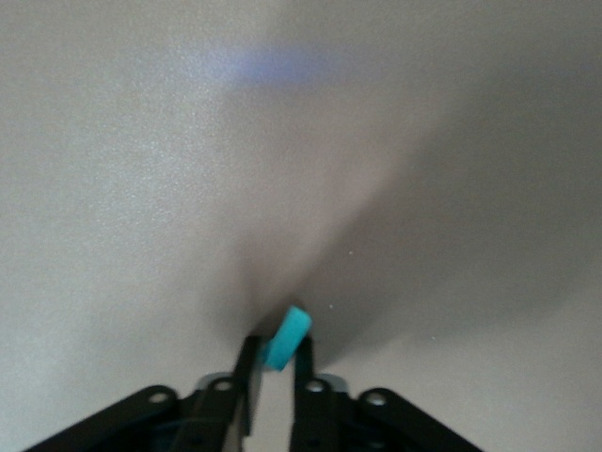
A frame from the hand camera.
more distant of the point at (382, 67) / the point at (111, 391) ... The point at (111, 391)
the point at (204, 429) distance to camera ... 9.1 cm
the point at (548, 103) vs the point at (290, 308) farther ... The point at (290, 308)
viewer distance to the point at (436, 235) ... 13.9 cm
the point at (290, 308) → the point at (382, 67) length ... 9.7 cm
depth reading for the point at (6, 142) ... 13.2 cm
